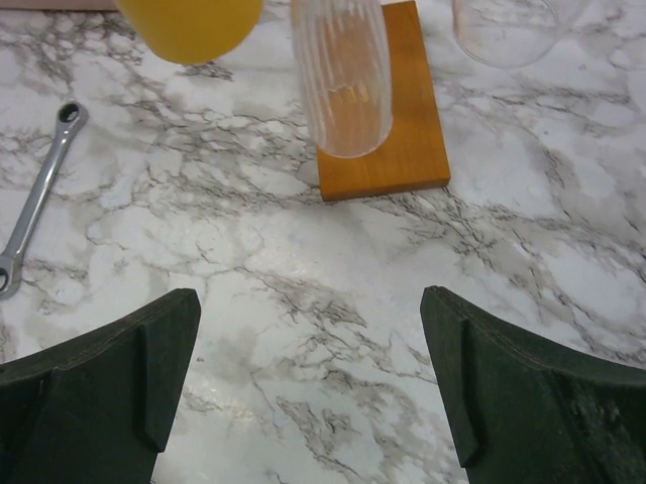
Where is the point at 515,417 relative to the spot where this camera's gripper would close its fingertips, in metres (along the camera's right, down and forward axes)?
(0.044, 0.015, -0.070)

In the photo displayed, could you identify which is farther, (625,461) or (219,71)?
(219,71)

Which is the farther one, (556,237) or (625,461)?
(556,237)

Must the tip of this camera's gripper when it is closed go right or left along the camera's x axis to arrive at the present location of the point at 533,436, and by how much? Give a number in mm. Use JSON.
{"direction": "right", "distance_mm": 44}

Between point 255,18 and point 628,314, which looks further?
point 628,314

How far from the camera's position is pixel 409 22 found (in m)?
0.41

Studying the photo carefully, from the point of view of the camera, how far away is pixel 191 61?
0.23m

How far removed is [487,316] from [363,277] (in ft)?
0.84

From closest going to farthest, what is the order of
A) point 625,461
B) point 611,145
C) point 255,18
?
point 625,461, point 255,18, point 611,145

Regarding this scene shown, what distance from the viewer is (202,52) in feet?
0.74

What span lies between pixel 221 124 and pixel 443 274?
0.28m

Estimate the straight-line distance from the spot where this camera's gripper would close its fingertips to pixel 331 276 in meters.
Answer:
0.22

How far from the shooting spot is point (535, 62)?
1.319 feet

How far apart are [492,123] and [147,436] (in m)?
0.39

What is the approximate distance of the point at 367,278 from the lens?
14.25 inches

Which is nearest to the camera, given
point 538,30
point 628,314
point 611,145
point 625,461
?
point 625,461

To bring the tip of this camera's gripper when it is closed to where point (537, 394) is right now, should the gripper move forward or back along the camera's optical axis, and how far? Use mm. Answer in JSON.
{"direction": "back", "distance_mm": 79}

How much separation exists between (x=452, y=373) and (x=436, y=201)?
0.908 feet

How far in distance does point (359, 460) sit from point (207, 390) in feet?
0.47

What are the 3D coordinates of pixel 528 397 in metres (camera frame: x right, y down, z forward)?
(0.038, 0.029, 0.074)

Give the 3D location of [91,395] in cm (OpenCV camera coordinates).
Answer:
(-4.8, 3.1, 8.1)

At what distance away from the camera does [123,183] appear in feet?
1.40

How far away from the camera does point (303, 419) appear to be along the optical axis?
335 millimetres

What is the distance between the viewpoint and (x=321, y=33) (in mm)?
179

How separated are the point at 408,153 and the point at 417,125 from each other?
3.1 centimetres

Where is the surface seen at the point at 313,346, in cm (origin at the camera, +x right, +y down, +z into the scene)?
(-1.1, 9.1, 35.1)

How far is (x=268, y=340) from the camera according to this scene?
14.09 inches
